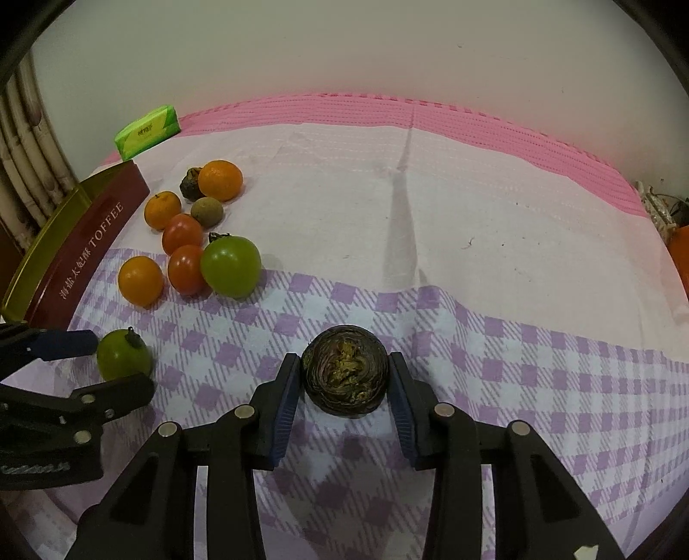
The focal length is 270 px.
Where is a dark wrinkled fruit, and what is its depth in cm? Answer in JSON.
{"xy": [345, 374], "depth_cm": 10.3}
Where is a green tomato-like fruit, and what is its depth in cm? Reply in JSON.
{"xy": [123, 354], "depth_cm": 10.2}
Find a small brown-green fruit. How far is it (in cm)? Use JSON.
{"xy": [206, 210], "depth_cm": 17.7}
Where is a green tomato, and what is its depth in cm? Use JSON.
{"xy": [231, 261], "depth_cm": 13.0}
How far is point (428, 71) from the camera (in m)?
0.30
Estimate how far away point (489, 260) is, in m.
0.16
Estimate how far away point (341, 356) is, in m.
0.11
